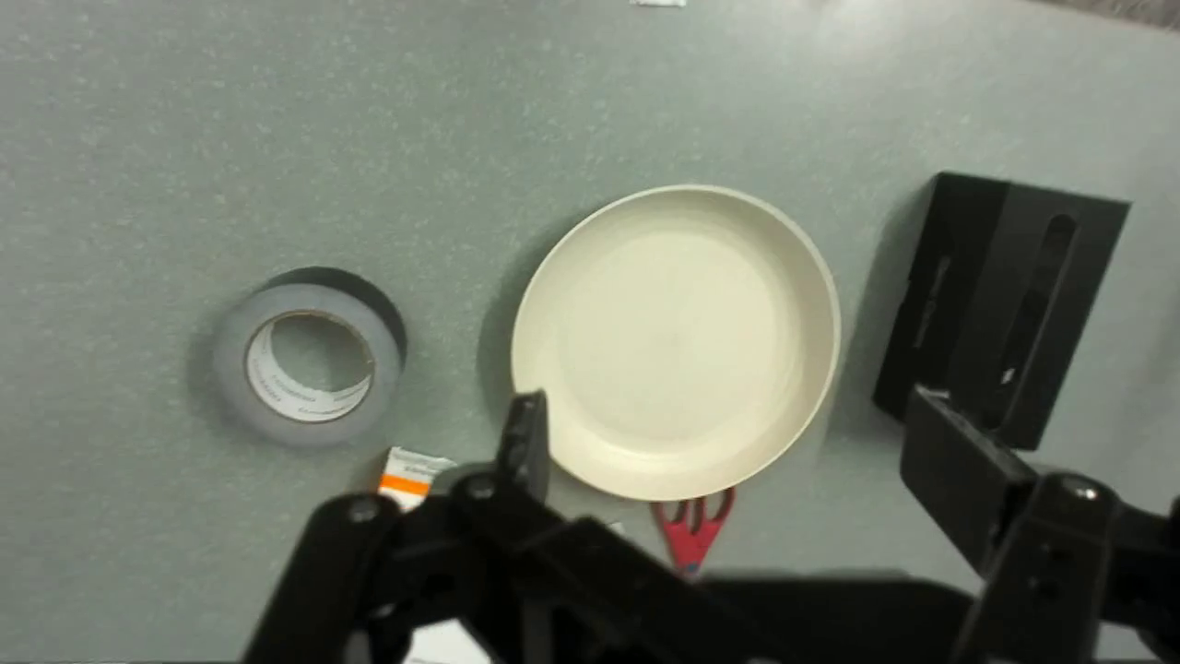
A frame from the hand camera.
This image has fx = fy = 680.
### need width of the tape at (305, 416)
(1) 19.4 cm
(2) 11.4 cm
(2) 11.4 cm

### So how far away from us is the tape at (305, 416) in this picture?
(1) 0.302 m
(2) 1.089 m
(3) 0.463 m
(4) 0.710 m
(3) 0.463 m

